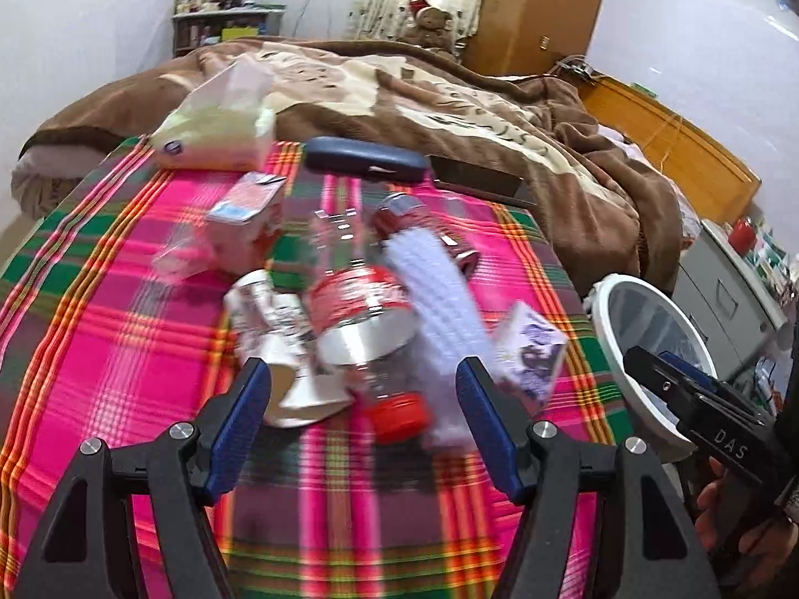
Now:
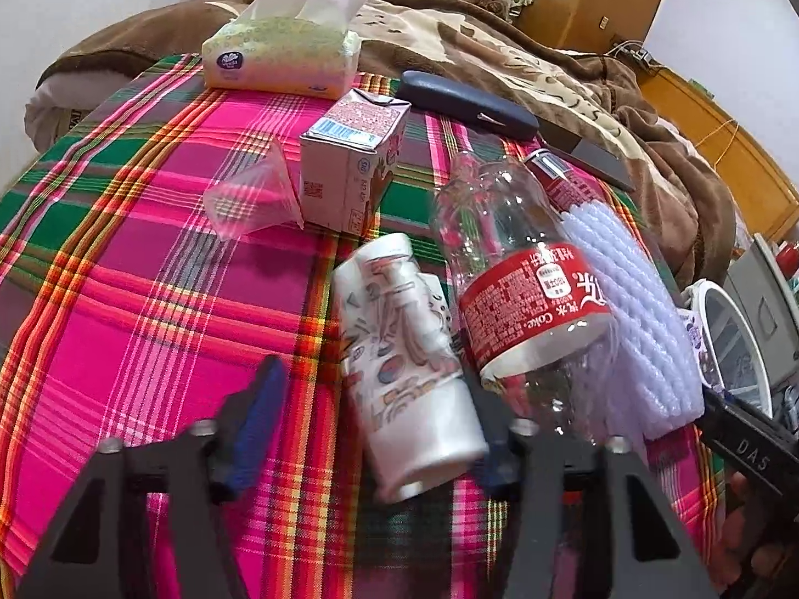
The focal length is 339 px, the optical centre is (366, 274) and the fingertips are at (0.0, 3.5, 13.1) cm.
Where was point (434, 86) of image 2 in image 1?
[333, 149]
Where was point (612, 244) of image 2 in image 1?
[419, 259]
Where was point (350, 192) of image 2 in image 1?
[238, 250]
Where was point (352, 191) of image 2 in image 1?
[238, 250]
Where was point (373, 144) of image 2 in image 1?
[246, 218]
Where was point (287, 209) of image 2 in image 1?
[208, 262]
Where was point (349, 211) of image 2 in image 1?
[241, 261]
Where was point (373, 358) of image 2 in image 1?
[248, 348]
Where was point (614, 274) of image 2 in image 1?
[417, 280]
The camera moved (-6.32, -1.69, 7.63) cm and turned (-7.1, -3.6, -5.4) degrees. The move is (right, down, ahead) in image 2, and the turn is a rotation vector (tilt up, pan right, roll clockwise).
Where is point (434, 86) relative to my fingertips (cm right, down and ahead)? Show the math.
Match in image 1: (333, 149)
Lens distortion: too large to triangulate
Estimated depth ≈ 27.6 cm
Right of the camera ≈ 6.4 cm
Down from the camera ≈ -17.5 cm
From the fingertips = (right, down, depth) - fingertips = (6.4, -17.5, 27.6) - (0.0, 3.5, 13.1) = (6.4, -21.0, 14.5) cm
Is that point where the fingertips would close? no
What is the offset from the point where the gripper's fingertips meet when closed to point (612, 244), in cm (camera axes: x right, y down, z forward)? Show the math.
Match in image 1: (419, 259)
Lens distortion: too large to triangulate
Estimated depth ≈ 12.1 cm
Right of the camera ≈ 10.9 cm
Down from the camera ≈ -1.3 cm
From the fingertips = (right, down, depth) - fingertips = (10.9, -1.3, 12.1) - (0.0, 3.5, 13.1) = (10.9, -4.8, -1.0) cm
Is that point where the fingertips would close? no
